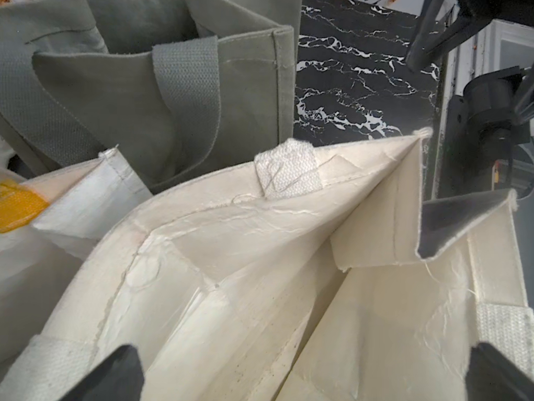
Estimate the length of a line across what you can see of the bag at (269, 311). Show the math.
Real size ≈ 26.0 cm
Edge pixels: (51, 314), (528, 308)
Size in the image = sqrt((528 - 51)^2 + (314 - 308)^2) = 477 px
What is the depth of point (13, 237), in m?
0.27
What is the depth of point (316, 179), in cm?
22.7
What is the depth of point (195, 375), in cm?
35.3
